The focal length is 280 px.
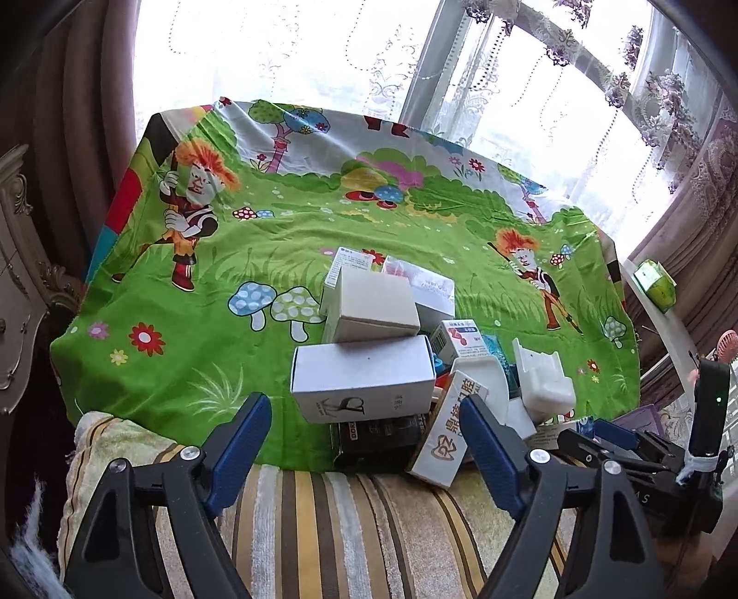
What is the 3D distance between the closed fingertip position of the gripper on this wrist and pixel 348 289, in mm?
74

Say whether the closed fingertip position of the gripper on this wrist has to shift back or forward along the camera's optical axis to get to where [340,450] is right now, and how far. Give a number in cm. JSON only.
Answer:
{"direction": "forward", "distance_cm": 4.1}

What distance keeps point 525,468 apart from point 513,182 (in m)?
0.741

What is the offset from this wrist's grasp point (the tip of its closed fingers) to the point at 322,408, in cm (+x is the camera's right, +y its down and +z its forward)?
(-2.5, 2.0, 3.6)

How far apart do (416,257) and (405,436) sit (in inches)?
10.97

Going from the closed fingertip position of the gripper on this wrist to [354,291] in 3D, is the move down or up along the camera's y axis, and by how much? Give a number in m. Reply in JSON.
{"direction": "up", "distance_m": 0.052}

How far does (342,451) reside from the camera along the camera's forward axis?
0.170 metres

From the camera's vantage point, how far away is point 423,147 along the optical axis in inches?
21.08

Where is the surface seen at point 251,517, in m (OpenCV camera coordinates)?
(-0.059, 0.103, 0.113)

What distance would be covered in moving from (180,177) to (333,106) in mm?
392

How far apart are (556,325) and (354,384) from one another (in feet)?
1.311

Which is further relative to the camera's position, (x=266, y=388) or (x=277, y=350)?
(x=277, y=350)

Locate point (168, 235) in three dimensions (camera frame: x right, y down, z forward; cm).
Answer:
(-24.3, -10.3, 28.2)

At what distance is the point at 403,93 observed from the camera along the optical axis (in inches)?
19.43

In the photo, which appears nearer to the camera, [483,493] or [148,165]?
[483,493]

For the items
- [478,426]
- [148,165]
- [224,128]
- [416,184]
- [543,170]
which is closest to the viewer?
[478,426]

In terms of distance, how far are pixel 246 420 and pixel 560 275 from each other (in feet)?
1.958

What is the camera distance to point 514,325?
1.182 feet

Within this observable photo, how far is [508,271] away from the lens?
17.99 inches

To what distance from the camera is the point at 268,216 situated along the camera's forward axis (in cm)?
38.3

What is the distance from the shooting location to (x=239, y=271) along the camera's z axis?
29.4 cm

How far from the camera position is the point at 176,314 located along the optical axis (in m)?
0.225

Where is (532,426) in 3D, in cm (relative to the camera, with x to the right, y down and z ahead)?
(15.0, 9.6, 20.7)

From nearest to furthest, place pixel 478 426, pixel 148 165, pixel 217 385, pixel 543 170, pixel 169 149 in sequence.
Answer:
pixel 478 426 → pixel 217 385 → pixel 148 165 → pixel 169 149 → pixel 543 170

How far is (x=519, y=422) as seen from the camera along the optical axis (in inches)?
8.20

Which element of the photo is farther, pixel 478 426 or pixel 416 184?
pixel 416 184

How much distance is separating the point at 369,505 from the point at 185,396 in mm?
156
